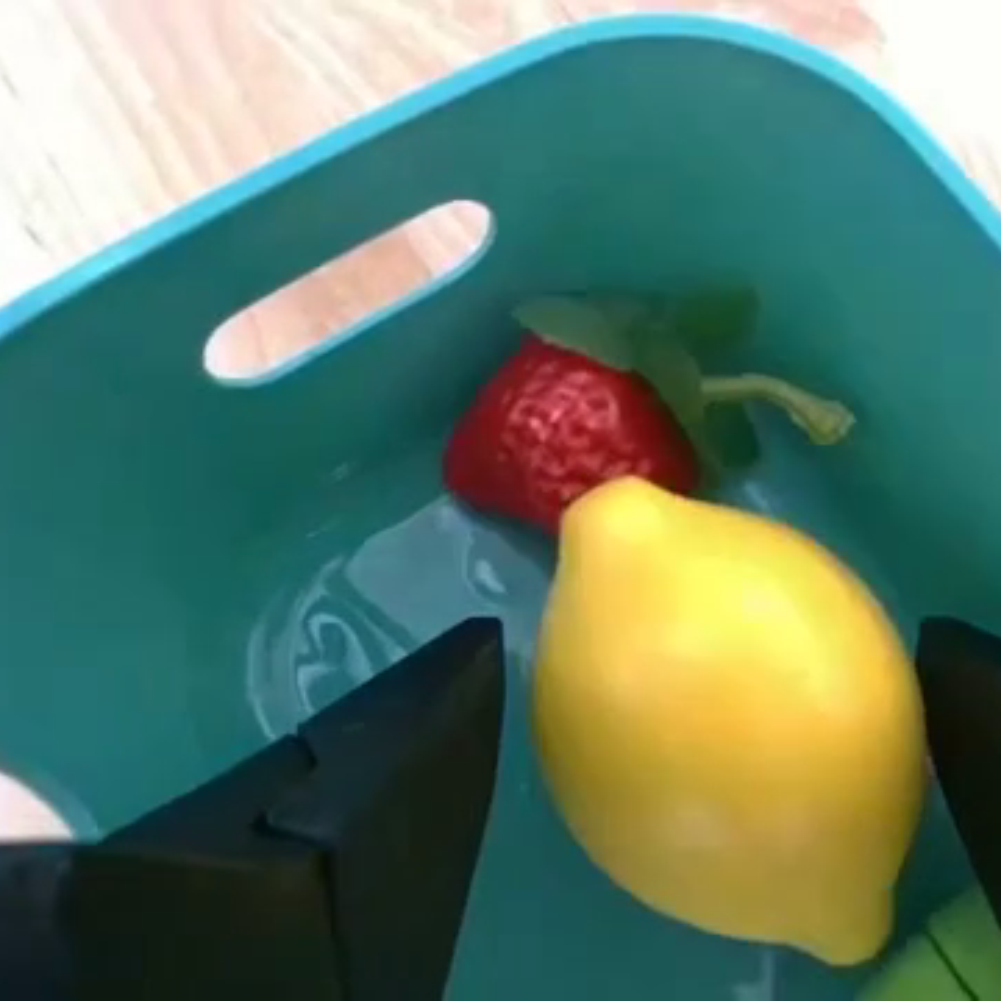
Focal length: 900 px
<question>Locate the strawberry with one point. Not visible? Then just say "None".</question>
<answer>column 551, row 432</answer>
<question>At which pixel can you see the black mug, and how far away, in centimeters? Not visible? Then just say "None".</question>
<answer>None</answer>
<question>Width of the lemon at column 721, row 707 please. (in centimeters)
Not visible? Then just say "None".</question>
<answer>about 4.4 cm</answer>
